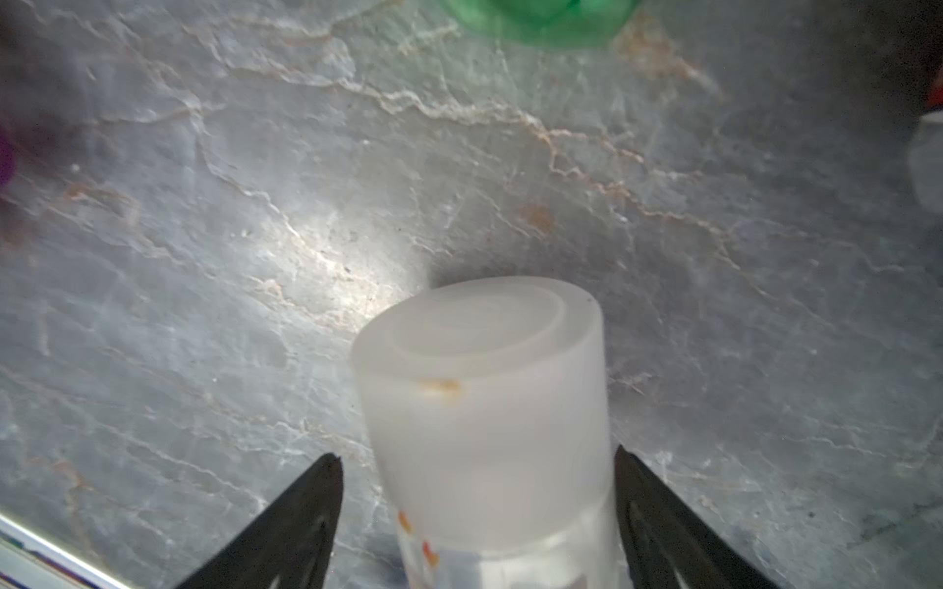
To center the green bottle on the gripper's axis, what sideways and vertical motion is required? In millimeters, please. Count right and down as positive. 21, -106
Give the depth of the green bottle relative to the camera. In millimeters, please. 86
